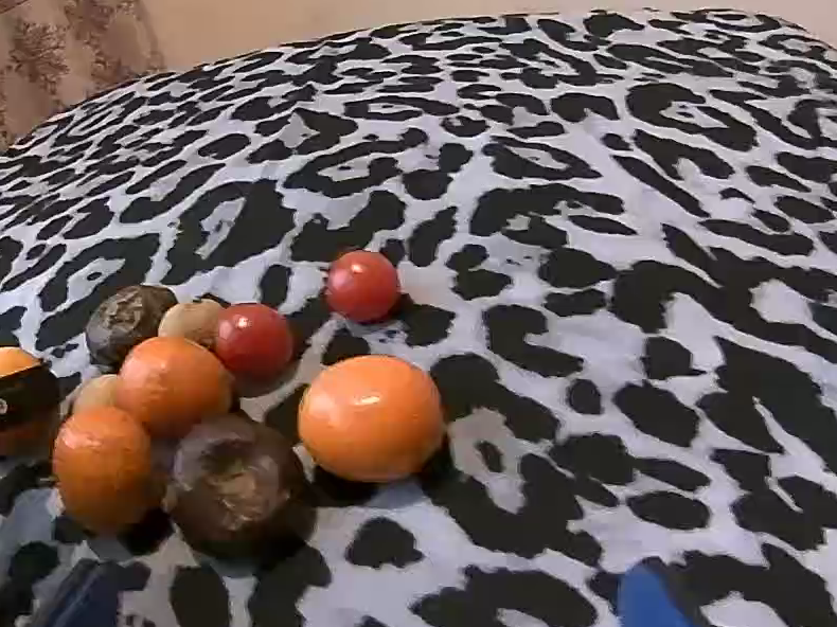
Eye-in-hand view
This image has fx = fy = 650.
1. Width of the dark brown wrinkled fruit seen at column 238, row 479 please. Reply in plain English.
I'd put it at 40 mm.
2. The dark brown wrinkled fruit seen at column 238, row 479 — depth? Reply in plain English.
180 mm.
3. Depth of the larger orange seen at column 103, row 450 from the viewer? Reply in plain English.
The larger orange seen at column 103, row 450 sits about 184 mm away.
